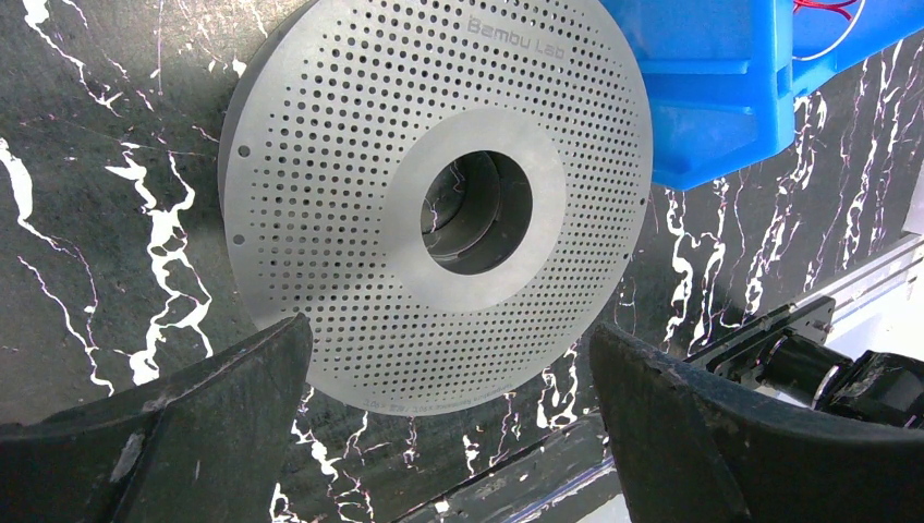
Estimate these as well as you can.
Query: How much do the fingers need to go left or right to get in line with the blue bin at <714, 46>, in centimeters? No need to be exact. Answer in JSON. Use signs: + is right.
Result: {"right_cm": 12}
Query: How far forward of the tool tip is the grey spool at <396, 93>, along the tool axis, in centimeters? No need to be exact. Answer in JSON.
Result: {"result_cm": 7}
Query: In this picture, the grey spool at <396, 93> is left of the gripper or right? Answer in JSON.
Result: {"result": "left"}
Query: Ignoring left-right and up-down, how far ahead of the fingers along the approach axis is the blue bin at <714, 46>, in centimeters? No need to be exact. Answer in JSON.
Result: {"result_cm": 12}
